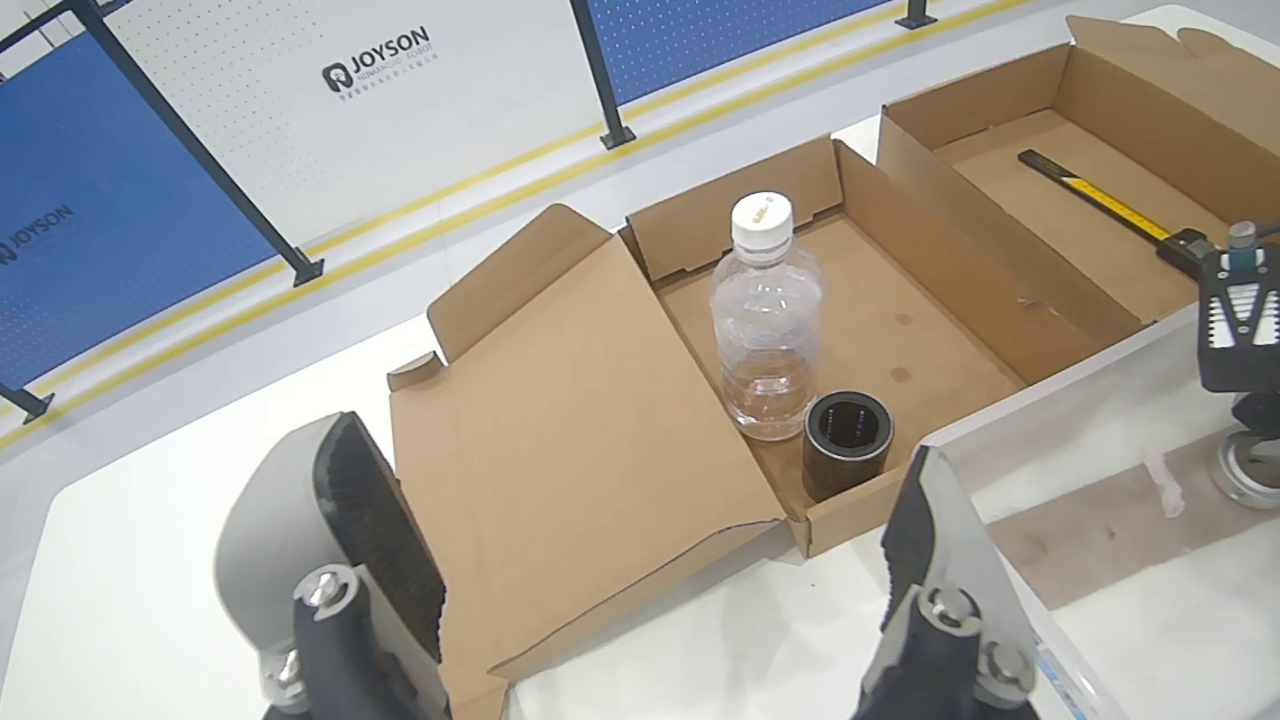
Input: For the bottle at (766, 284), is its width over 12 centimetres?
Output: Nope
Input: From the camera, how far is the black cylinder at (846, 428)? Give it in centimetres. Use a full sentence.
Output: Looking through the camera, the black cylinder at (846, 428) is about 34 centimetres away.
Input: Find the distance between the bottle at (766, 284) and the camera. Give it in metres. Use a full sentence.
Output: The distance between the lens and the bottle at (766, 284) is 0.29 metres.
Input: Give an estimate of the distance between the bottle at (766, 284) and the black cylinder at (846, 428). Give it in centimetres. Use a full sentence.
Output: Measured in 3D, the distance from the bottle at (766, 284) to the black cylinder at (846, 428) is 11 centimetres.
